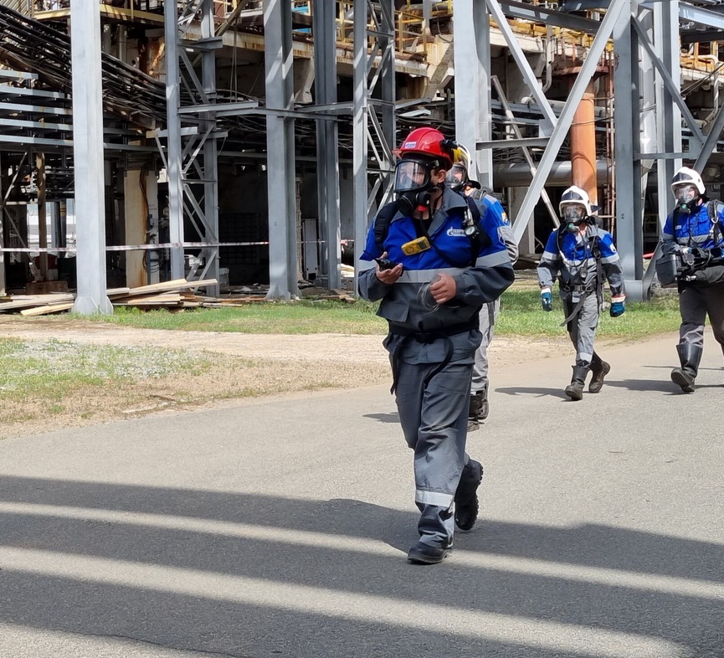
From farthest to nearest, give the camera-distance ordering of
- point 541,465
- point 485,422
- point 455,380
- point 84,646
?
point 485,422, point 541,465, point 455,380, point 84,646

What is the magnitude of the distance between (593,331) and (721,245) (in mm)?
1385

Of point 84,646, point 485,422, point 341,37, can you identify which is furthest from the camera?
point 341,37

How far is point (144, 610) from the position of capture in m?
5.14

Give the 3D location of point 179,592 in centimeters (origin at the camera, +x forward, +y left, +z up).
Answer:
(539, 76, -110)

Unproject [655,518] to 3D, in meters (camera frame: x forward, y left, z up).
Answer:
(6.57, -1.51, -0.97)

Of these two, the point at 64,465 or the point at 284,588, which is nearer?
the point at 284,588

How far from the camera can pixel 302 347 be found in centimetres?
1631

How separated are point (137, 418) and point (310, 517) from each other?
417 cm

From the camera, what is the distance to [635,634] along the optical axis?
185 inches

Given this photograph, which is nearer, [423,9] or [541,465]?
[541,465]

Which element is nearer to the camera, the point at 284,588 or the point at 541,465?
the point at 284,588

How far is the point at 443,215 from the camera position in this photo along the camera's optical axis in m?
5.90

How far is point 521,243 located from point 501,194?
187 centimetres

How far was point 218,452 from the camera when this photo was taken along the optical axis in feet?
29.0

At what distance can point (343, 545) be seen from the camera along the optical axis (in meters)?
6.16

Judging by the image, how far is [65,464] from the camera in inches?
335

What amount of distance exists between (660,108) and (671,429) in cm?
1529

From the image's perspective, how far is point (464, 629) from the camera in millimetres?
4801

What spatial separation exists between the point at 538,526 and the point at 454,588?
1198 millimetres

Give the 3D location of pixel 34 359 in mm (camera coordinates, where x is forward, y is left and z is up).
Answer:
(14442, 3647, -340)

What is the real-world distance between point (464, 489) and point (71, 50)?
1838 cm

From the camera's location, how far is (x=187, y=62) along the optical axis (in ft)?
83.3
